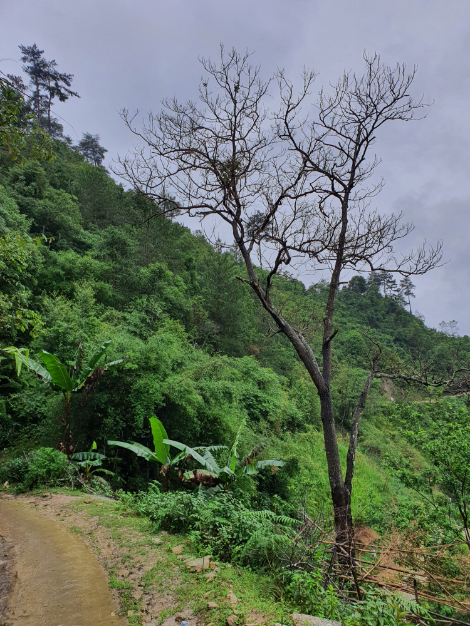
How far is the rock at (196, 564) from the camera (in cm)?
355.1
